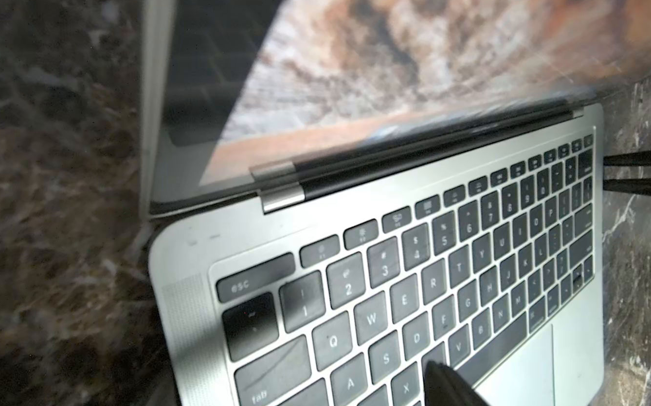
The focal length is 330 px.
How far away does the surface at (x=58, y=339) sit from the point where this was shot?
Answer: 0.079 m
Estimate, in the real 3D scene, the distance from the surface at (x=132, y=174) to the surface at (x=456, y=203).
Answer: 0.136 m
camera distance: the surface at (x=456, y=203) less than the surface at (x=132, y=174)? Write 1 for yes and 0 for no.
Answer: 0
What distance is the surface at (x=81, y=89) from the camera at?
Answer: 0.076 m
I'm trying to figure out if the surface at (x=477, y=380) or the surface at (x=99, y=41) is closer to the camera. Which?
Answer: the surface at (x=99, y=41)
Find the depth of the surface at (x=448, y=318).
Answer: 0.162 m
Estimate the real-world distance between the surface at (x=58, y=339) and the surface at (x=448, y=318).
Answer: 0.151 m
